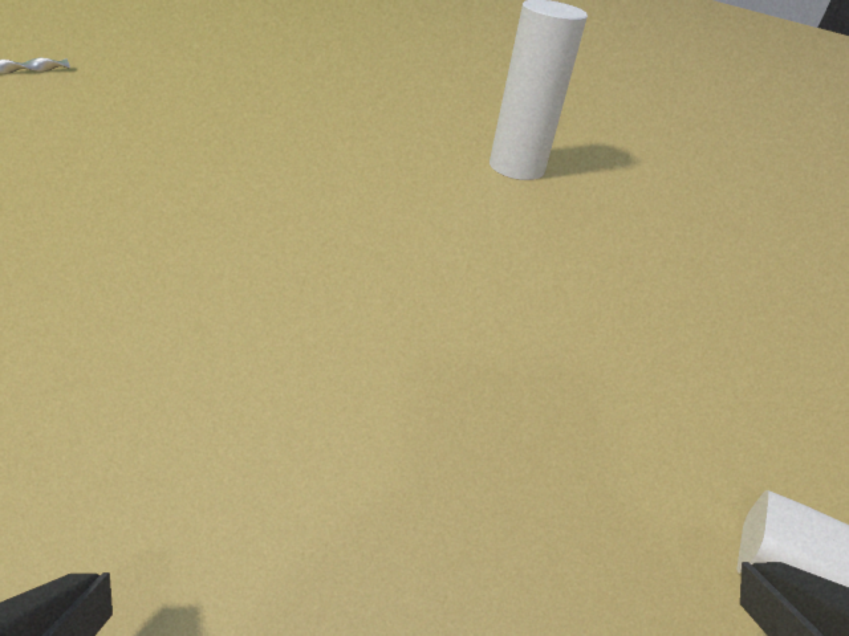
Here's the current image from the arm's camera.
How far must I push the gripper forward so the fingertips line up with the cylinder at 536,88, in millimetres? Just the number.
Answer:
145
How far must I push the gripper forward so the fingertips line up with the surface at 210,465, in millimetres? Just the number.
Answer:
35
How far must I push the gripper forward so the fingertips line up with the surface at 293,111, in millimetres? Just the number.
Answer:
190
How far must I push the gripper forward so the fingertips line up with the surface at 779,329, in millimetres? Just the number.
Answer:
101
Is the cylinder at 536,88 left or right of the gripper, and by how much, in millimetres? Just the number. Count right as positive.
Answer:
40
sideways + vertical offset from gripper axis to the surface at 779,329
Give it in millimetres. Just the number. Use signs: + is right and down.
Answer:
(105, -24)
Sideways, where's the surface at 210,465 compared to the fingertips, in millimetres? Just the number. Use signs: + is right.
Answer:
-42
